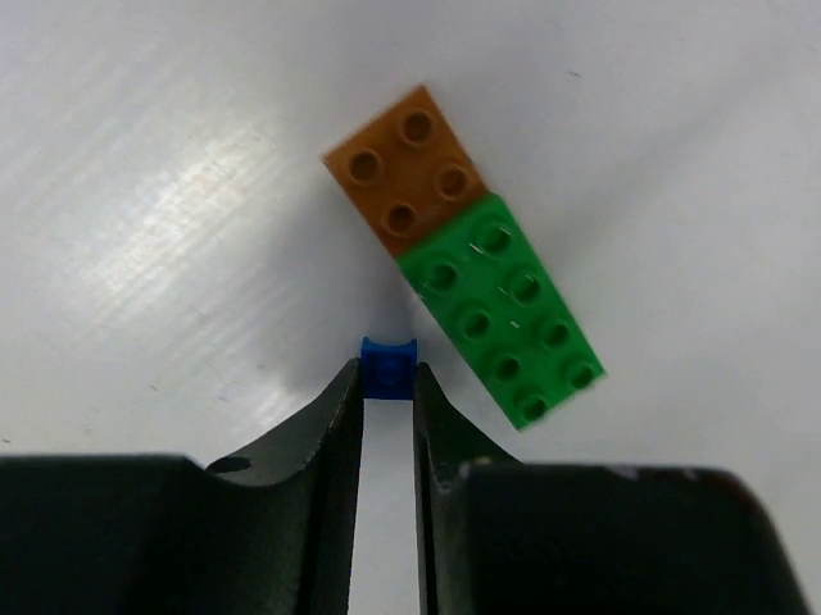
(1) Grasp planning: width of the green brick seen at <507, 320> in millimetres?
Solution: 30 millimetres
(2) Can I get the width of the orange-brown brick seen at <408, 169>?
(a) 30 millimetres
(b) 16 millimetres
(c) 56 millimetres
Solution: a
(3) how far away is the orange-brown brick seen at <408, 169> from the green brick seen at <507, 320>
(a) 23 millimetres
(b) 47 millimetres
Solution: b
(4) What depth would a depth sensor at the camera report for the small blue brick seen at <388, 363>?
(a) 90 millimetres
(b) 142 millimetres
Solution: b
